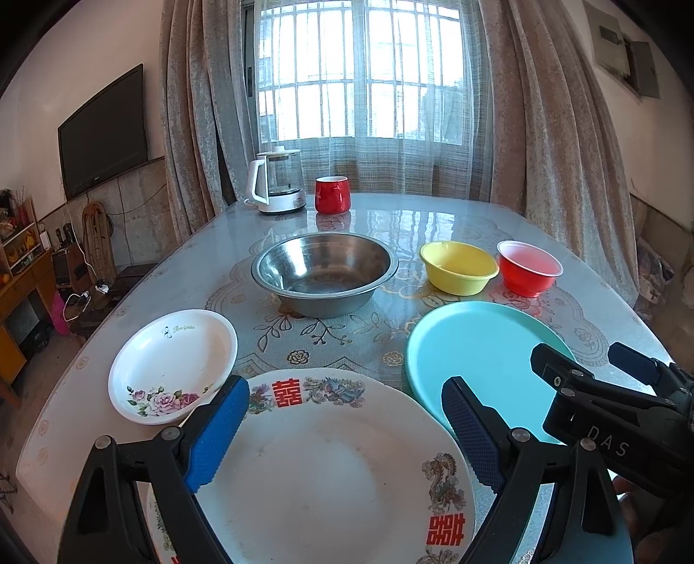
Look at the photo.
range to the large white plate @ column 321, row 469 ... 15.6 centimeters
the small floral dish @ column 174, row 365 observed depth ... 23.7 centimeters
camera depth of the point at column 327, row 437 ... 17.5 centimeters
estimated depth of the point at column 319, row 116 ... 100.5 centimeters
deeper of the point at column 448, row 156 and the point at column 325, row 462 ... the point at column 448, row 156
